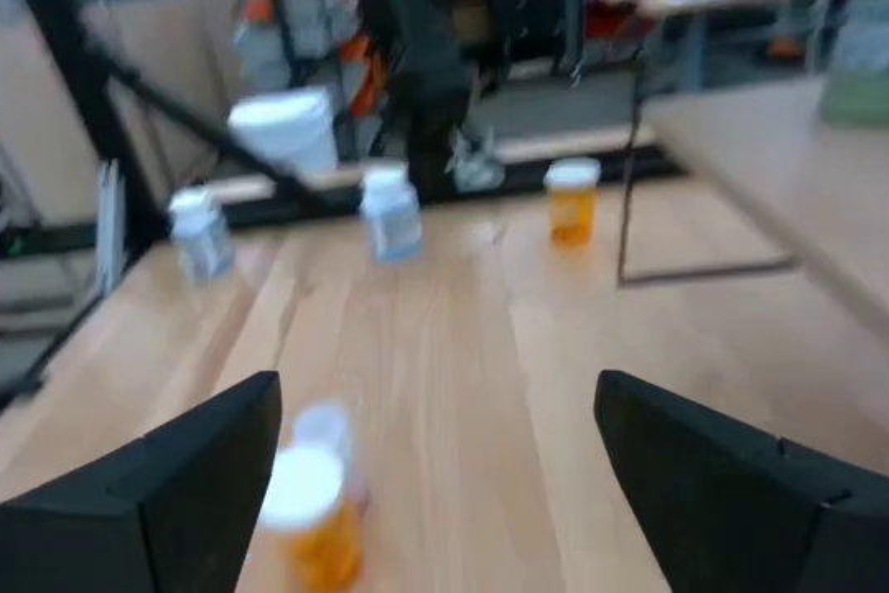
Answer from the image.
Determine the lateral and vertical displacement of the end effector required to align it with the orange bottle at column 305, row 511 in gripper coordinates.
Go 4.6 centimetres left and 11.2 centimetres down.
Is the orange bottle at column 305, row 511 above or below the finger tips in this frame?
In the frame, the orange bottle at column 305, row 511 is below the finger tips.
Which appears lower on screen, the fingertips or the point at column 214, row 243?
In the image, the fingertips appear lower than the point at column 214, row 243.
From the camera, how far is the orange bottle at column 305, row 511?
Maybe 23.2 centimetres.
